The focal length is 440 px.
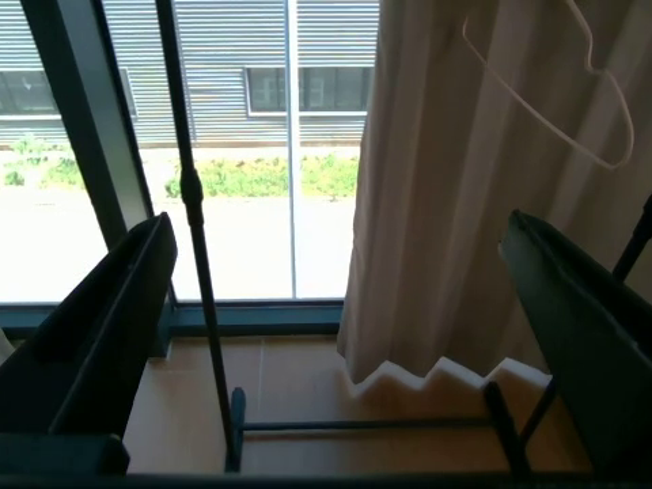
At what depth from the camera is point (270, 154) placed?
1.207 metres

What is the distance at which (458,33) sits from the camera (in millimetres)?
789

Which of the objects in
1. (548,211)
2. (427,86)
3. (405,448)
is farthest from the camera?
(405,448)

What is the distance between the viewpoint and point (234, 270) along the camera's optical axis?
1462 mm

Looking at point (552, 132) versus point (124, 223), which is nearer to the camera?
point (552, 132)

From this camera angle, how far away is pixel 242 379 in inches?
55.00

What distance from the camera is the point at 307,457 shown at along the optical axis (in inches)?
48.14

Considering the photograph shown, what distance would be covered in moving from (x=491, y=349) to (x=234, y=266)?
83.7 cm

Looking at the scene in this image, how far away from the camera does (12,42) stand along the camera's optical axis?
98.5 cm

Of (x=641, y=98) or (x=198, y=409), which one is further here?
(x=198, y=409)

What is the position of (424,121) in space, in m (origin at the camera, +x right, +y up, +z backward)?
(0.199, 0.251, -0.914)

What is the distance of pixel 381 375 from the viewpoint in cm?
143.6

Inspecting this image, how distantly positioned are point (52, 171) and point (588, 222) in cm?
140.3

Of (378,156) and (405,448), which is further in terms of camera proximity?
(405,448)

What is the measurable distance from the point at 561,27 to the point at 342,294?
1.012m

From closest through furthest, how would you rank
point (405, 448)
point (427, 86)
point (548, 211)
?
point (427, 86) < point (548, 211) < point (405, 448)

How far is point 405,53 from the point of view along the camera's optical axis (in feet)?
2.613

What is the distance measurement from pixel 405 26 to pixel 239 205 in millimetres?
715

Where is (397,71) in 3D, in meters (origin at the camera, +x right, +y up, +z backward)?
(0.128, 0.315, -0.812)

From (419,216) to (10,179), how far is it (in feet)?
3.665

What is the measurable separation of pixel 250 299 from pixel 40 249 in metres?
0.686

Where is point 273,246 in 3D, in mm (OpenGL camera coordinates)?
(-168, -6, -1406)

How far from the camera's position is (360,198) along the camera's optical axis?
0.997 meters
